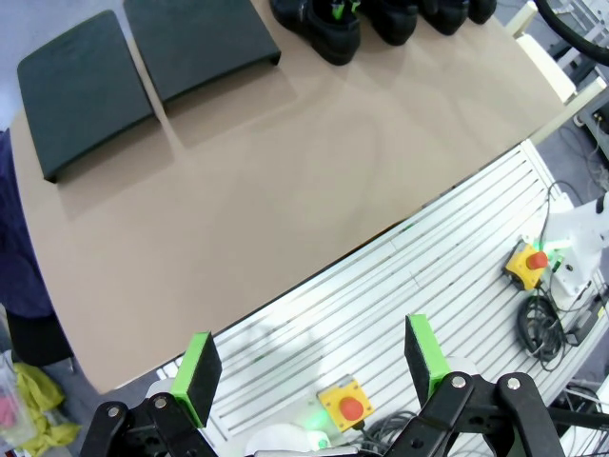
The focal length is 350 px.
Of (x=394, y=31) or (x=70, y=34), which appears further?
(x=394, y=31)

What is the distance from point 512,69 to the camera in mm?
676

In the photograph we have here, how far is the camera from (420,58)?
0.638 meters

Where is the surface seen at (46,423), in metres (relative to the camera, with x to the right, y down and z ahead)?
(-1.122, 0.808, 1.001)

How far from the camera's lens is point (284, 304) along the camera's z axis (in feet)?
2.091

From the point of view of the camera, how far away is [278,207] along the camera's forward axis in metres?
0.532

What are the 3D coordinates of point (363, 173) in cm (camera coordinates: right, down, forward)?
(9.2, -10.1, 56.2)

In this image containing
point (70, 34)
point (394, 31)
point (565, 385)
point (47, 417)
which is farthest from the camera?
point (47, 417)

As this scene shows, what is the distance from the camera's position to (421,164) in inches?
22.83

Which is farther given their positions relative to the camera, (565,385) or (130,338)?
(565,385)

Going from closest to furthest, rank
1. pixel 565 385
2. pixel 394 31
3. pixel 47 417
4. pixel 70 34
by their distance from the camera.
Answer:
pixel 70 34 → pixel 394 31 → pixel 565 385 → pixel 47 417

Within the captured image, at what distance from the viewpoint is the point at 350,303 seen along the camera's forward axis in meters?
0.652

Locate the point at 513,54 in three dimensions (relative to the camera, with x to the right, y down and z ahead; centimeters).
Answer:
(53.1, -46.4, 69.2)

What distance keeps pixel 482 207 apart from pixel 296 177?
1.522 ft

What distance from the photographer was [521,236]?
0.724 metres

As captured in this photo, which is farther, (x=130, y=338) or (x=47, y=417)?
(x=47, y=417)

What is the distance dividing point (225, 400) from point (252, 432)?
8.1 centimetres

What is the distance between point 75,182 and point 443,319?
75.5cm

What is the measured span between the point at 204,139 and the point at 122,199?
6.64 inches

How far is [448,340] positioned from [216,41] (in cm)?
72.1

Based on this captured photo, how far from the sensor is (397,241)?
68.9 cm

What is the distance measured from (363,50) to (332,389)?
652 mm

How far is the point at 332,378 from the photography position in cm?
61.7
